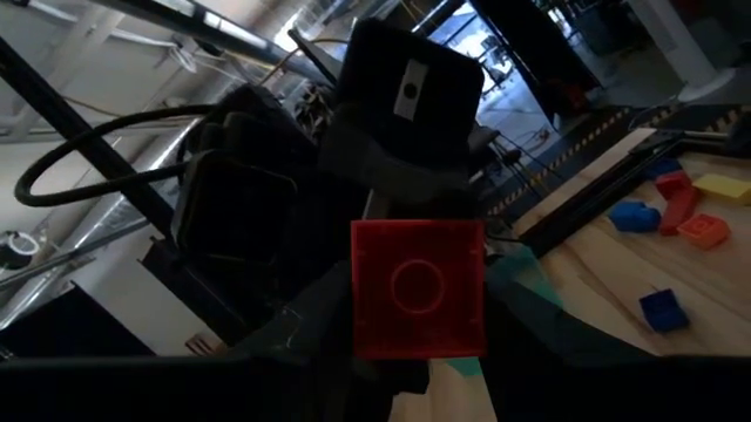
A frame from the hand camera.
The span of the red block near <417, 287> from edge to edge is 3.1 cm.
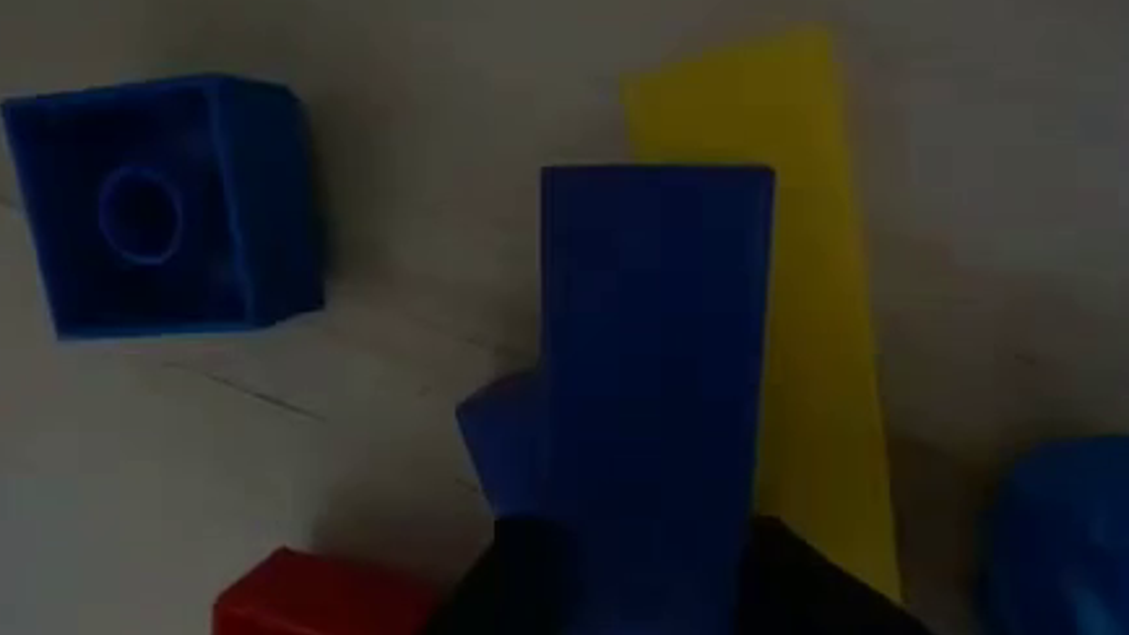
The span of the blue cube near <162, 201> from edge to edge is 3.8 cm.
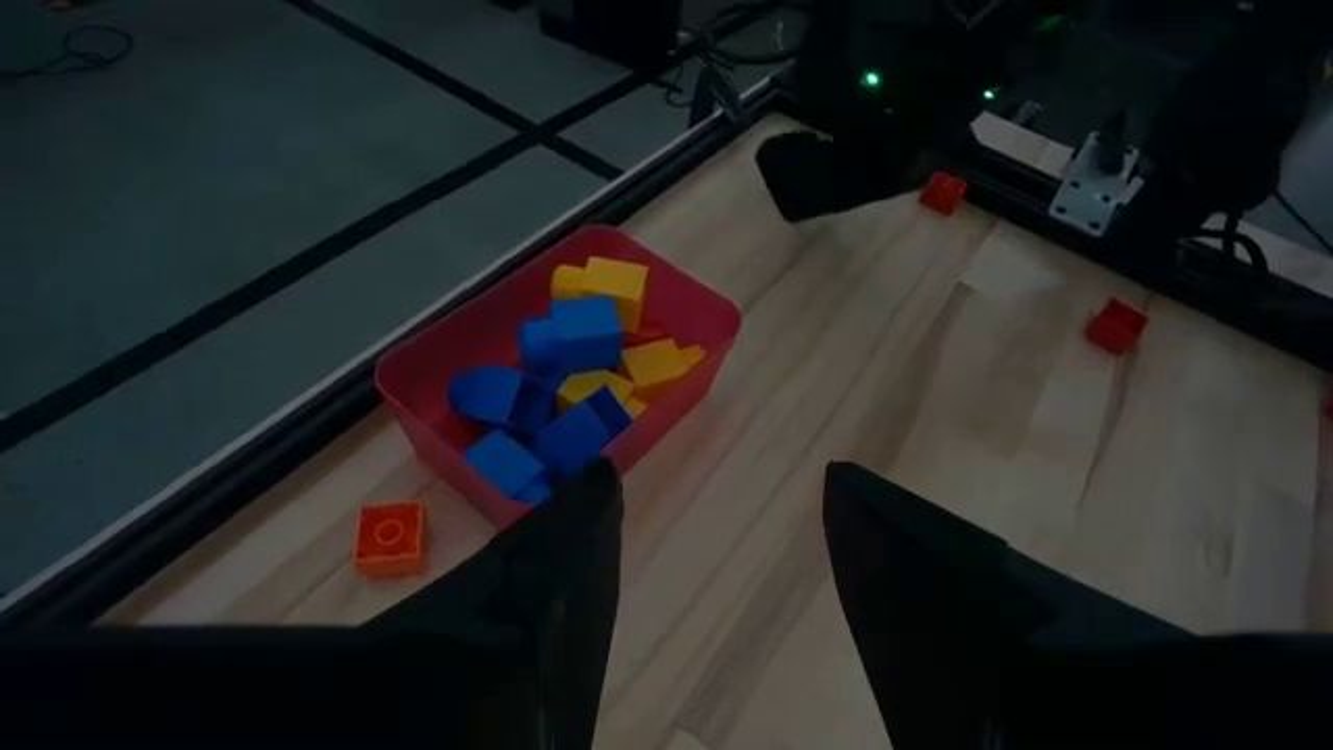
The span of the orange square brick near <390, 536> from edge to edge is 3.6 cm.
